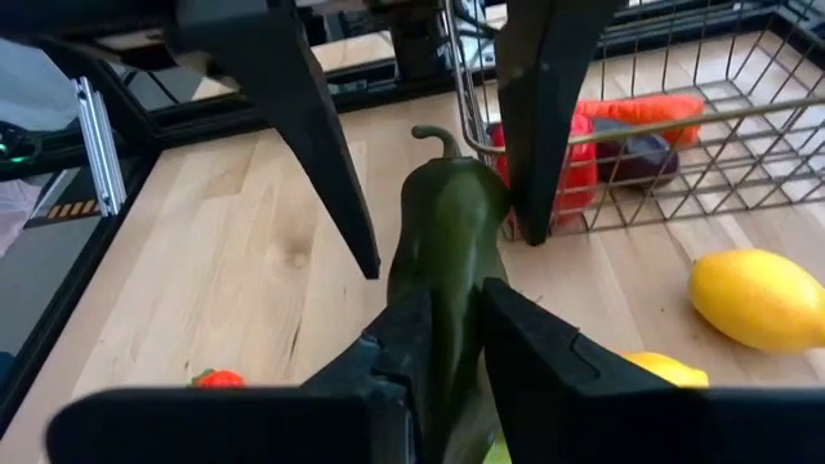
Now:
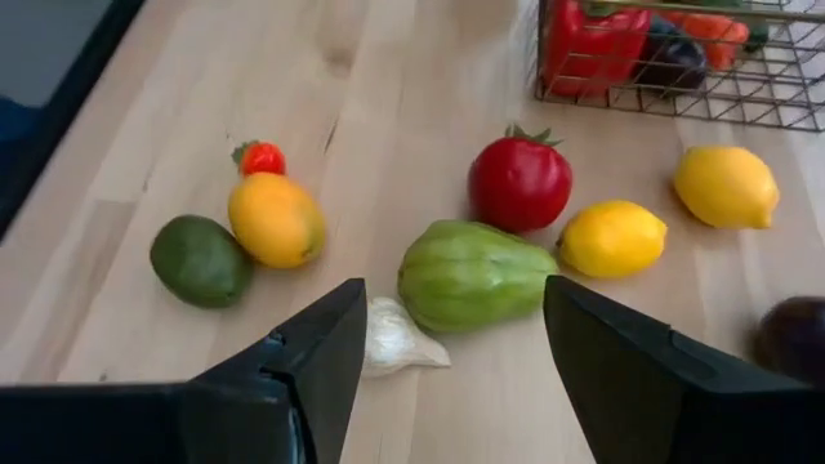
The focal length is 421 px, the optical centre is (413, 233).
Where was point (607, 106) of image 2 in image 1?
[586, 229]
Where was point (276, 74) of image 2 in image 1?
[235, 280]
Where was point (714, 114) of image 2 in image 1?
[709, 208]
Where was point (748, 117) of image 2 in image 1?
[749, 203]
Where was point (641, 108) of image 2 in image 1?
[625, 223]
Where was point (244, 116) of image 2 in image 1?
[204, 336]
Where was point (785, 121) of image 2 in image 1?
[795, 196]
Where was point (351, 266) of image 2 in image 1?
out of view
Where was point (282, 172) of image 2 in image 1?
hidden
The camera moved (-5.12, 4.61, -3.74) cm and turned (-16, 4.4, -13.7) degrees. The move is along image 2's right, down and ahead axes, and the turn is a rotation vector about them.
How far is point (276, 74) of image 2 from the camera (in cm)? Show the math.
Same point in image 1: (235, 280)
Lens distortion: small
Corrected for the turn = (235, 280) rotated by (16, -4.4, 13.7) degrees = (199, 112)
Shift in x = 199 - 276 = -77 px
Pixels from centre = 199 - 413 = -214 px
Depth = (focal length * move right - pixels from centre * move ahead) / shift = (421 * (-5.12) - (-214) * (-3.74)) / (-77) = (-2155.52 - 800.36) / (-77) = -2955.88 / (-77) = 38.4 cm
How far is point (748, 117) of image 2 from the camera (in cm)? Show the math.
Same point in image 1: (749, 203)
Lens distortion: small
Corrected for the turn = (749, 203) rotated by (16, -4.4, 13.7) degrees = (720, 163)
Shift in y = 163 - 117 = 46 px
Pixels from centre = 163 - 233 = -70 px
Depth = (focal length * move down - pixels from centre * move ahead) / shift = (421 * 4.61 - (-70) * (-3.74)) / 46 = (1940.81 - 261.8) / 46 = 1679.01 / 46 = 36.5 cm
